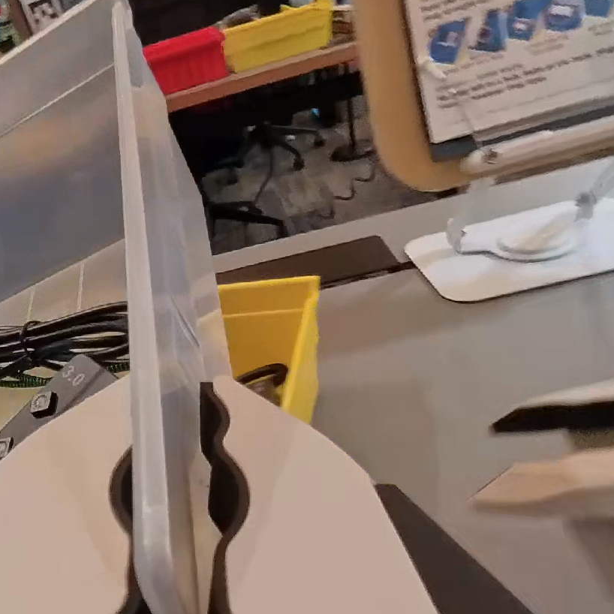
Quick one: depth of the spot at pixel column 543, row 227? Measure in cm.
72.7
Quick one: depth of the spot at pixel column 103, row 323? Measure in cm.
25.0
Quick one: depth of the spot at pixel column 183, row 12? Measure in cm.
268.9
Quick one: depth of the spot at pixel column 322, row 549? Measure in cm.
8.0
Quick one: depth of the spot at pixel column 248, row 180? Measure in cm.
370.8
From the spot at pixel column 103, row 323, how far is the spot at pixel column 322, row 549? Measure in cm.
19.4
